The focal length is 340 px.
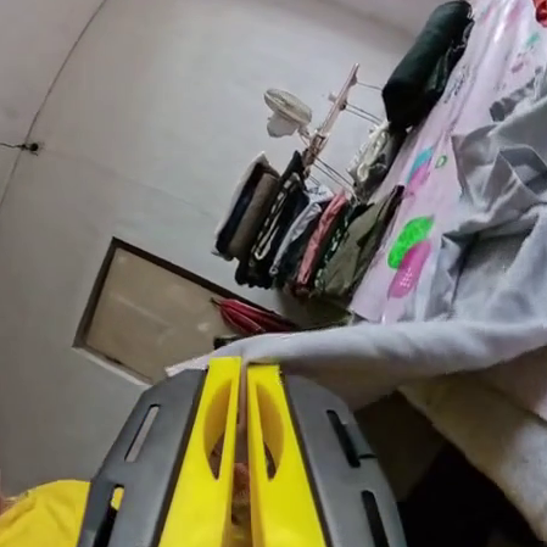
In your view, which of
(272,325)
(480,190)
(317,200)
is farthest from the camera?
(272,325)

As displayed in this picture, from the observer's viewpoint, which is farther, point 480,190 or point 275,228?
point 275,228

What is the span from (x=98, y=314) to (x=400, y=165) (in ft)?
6.65

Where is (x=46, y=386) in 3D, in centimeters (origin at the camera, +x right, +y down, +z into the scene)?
(-171.0, 77.9, 211.4)

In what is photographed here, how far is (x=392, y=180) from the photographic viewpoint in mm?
1133

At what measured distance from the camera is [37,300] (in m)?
2.12

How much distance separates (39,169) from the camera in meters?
2.10

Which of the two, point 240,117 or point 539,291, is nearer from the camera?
point 539,291

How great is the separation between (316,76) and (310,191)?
4.396 feet

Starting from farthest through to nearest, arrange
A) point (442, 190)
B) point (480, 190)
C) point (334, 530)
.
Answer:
point (442, 190)
point (480, 190)
point (334, 530)

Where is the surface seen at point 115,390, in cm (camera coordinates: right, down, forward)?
(-109.4, 77.1, 209.2)

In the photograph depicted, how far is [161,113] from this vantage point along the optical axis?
2.09 metres

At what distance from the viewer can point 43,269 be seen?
2119 mm

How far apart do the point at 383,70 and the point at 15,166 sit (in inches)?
103.74

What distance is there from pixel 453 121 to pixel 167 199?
1728mm

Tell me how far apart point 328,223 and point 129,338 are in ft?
5.37

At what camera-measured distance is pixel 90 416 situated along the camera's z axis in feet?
6.89

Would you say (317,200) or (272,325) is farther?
(272,325)

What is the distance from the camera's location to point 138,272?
2134 mm

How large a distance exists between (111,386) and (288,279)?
166.5 cm

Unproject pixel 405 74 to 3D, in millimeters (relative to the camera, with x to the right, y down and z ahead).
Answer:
(447, -687, 1057)

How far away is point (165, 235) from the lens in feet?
6.88

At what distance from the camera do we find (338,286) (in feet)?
2.83
